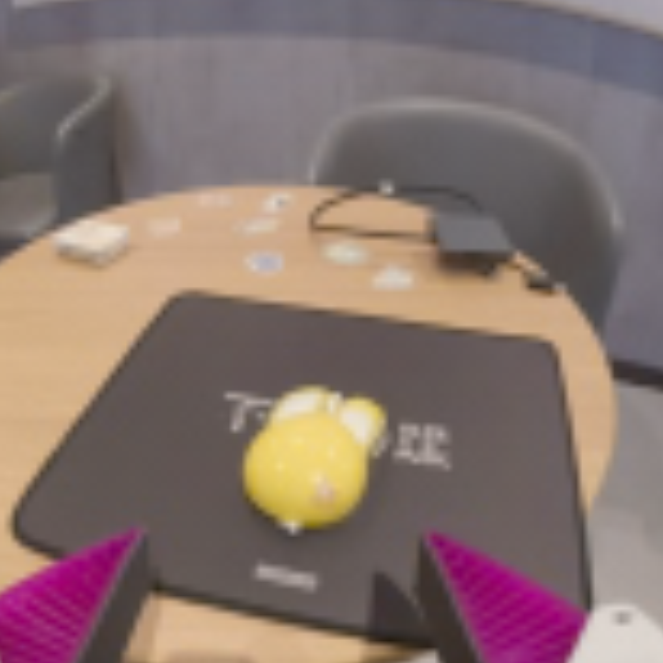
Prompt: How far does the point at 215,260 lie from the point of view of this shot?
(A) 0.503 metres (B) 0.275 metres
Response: A

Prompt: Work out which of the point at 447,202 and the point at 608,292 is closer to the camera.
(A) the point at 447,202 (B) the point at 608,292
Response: B

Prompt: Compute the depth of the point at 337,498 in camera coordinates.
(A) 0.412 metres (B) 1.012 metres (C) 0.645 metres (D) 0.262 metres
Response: D

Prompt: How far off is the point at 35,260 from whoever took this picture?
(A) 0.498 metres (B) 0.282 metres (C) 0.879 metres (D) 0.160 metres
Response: A

